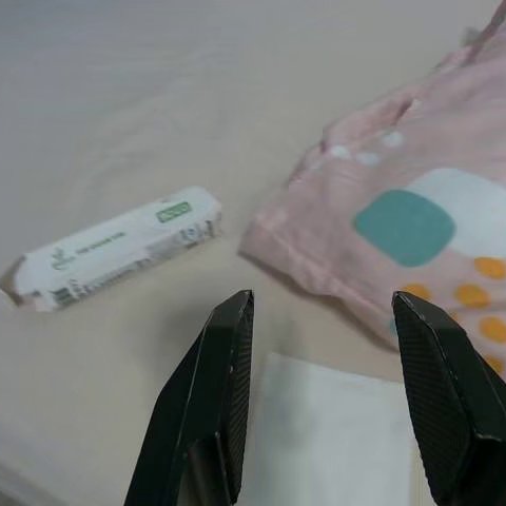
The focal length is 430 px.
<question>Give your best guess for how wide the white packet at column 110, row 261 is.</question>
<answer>4.3 centimeters</answer>
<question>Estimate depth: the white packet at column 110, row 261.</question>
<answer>30.3 centimeters</answer>
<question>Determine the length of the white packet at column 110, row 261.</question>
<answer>15.9 centimeters</answer>
